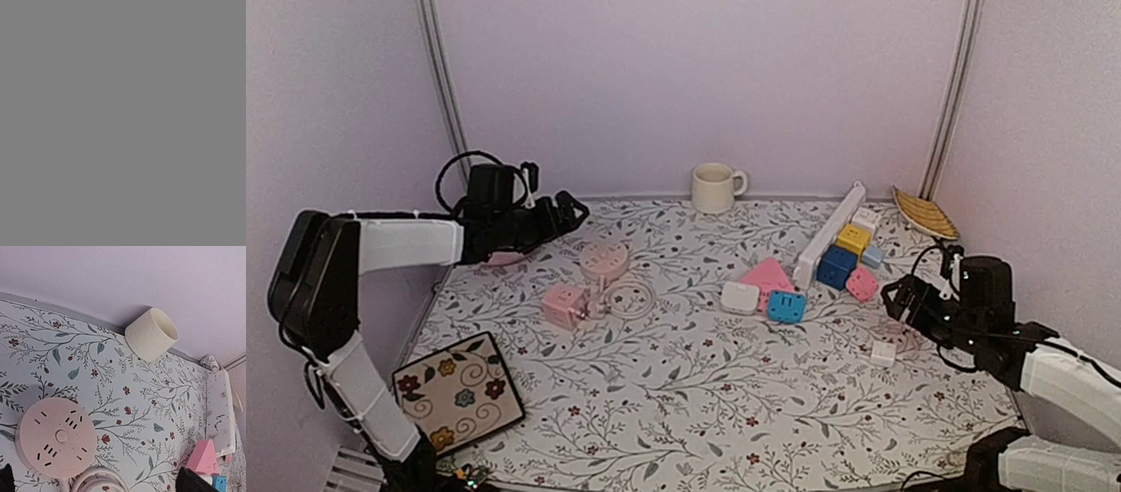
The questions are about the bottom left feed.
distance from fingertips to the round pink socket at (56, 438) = 13.4 cm.
